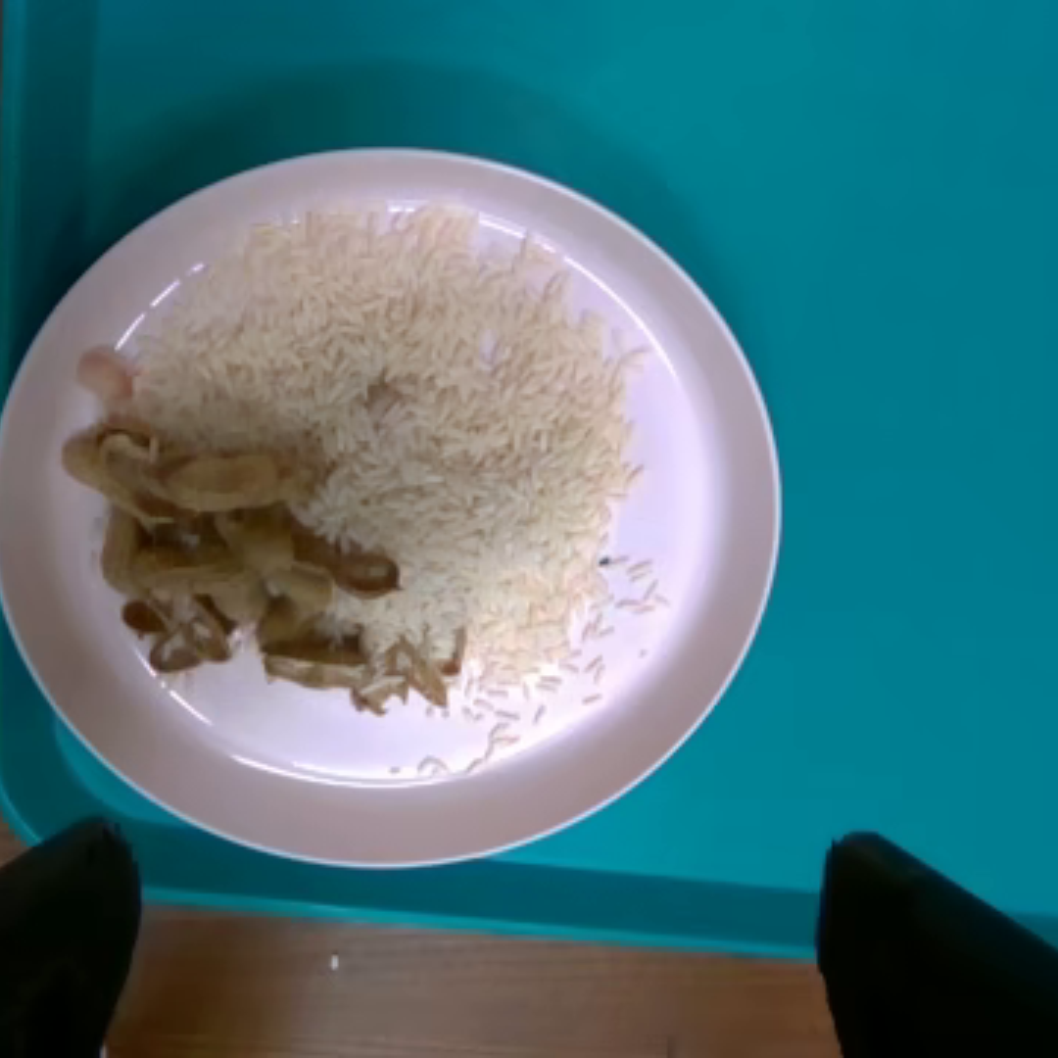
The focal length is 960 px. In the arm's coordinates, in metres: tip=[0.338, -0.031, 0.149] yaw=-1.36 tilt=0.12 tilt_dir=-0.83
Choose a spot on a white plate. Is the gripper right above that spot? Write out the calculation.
White plate: pixel (307, 777)
Where the gripper would land: (415, 452)
Error right in the picture ≈ -0.031 m
Error up in the picture ≈ -0.098 m
Picture right, in the arm's axes = (cos(yaw), sin(yaw)) = (cos(-1.36), sin(-1.36)) = (0.209, -0.978)
Picture up, in the arm's axes = (-sin(yaw), cos(yaw)) = (0.978, 0.209)
Move = error right · picture right + error up · picture up = -0.031 · (0.209, -0.978) + (-0.098) · (0.978, 0.209) = (-0.102, 0.010) m
Target = tip + move = (0.338, -0.031) + (-0.102, 0.010) = (0.236, -0.021) m
Distance to move = √((-0.102)² + 0.010²) = 0.102 m
Lined up (within 0.02 m)? 0.102 ≥ 0.02, so no
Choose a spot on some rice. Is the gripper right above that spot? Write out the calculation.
Rice: pixel (371, 342)
Where the gripper would land: (415, 452)
Error right in the picture ≈ -0.009 m
Error up in the picture ≈ 0.024 m
Picture right, in the arm's axes = (cos(yaw), sin(yaw)) = (cos(-1.36), sin(-1.36)) = (0.209, -0.978)
Picture up, in the arm's axes = (-sin(yaw), cos(yaw)) = (0.978, 0.209)
Move = error right · picture right + error up · picture up = -0.009 · (0.209, -0.978) + 0.024 · (0.978, 0.209) = (0.022, 0.014) m
Target = tip + move = (0.338, -0.031) + (0.022, 0.014) = (0.360, -0.017) m
Distance to move = √(0.022² + 0.014²) = 0.026 m
Lined up (within 0.02 m)? 0.026 ≥ 0.02, so no
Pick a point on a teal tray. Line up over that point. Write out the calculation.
Teal tray: pixel (1038, 218)
Where the gripper would land: (415, 452)
Error right in the picture ≈ 0.151 m
Error up in the picture ≈ 0.052 m
Picture right, in the arm's axes = (cos(yaw), sin(yaw)) = (cos(-1.36), sin(-1.36)) = (0.209, -0.978)
Picture up, in the arm's axes = (-sin(yaw), cos(yaw)) = (0.978, 0.209)
Move = error right · picture right + error up · picture up = 0.151 · (0.209, -0.978) + 0.052 · (0.978, 0.209) = (0.082, -0.137) m
Target = tip + move = (0.338, -0.031) + (0.082, -0.137) = (0.420, -0.168) m
Distance to move = √(0.082² + (-0.137)²) = 0.160 m
Lined up to begin with (within 0.02 m)? 0.160 ≥ 0.02, so no
